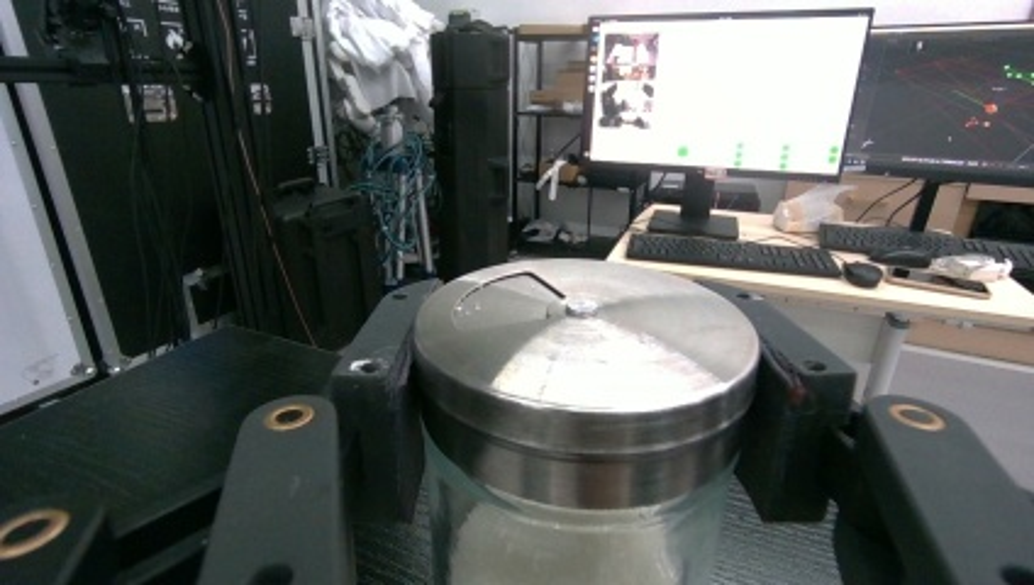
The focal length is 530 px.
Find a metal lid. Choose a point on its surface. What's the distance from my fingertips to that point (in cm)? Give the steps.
Where the fingertips would meet: at (558, 322), depth: about 11.2 cm
Metal lid: at (586, 359), depth: about 7.3 cm
Ahead = object depth - fingertip depth = 7.3 - 11.2 = -3.9 cm
Right of the fingertips: about 0.1 cm
Down from the fingertips: about 0.3 cm
Distance = sqrt(ahead^2 + right^2 + down^2) = sqrt((-3.9)^2 + 0.1^2 + 0.3^2) = 3.9 cm
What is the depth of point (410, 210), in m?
2.279
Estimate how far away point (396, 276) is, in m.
2.316
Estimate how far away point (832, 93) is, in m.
1.137
